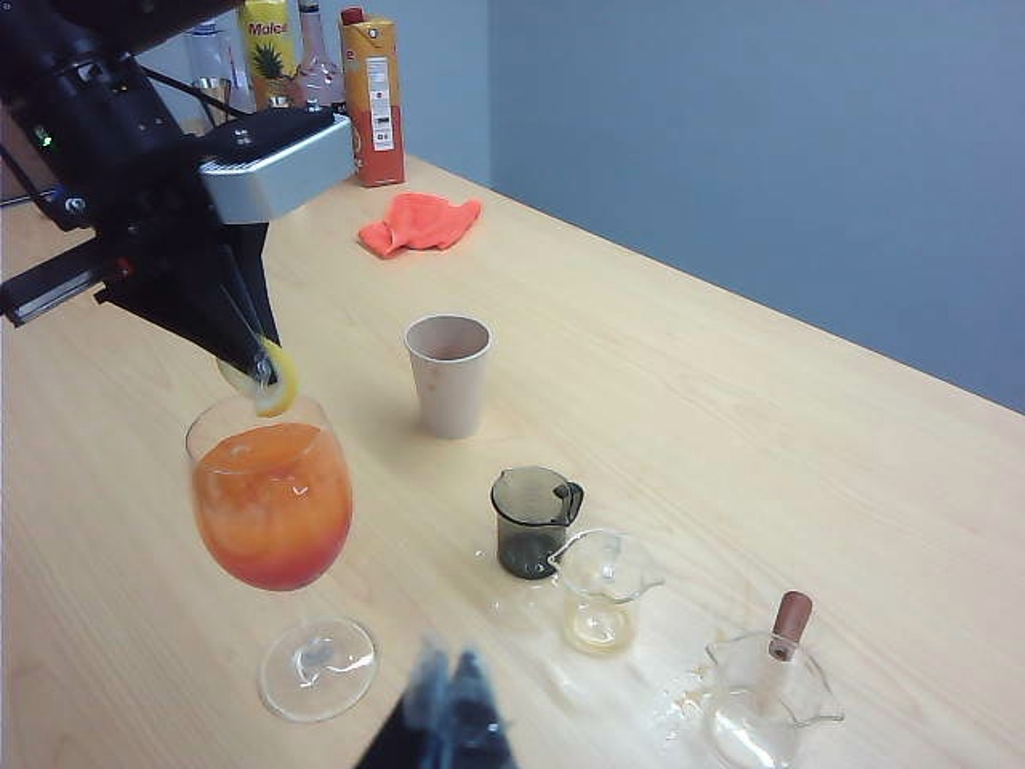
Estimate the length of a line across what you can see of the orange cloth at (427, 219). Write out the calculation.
True size ≈ 17.5 cm
Edge pixels: (359, 230), (481, 212)
Apparent size = sqrt((481 - 359)^2 + (230 - 212)^2) = 123 px
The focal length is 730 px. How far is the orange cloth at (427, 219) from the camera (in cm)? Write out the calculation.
Distance = focal length * true size / apparent size = 730 * 17.5 / 123 = 103.9 cm
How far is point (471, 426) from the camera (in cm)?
65.8
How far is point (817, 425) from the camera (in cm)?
68.5
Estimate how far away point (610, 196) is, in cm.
206.4
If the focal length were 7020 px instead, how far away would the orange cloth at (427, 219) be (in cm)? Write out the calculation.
Distance = focal length * true size / apparent size = 7020 * 17.5 / 123 = 998.8 cm
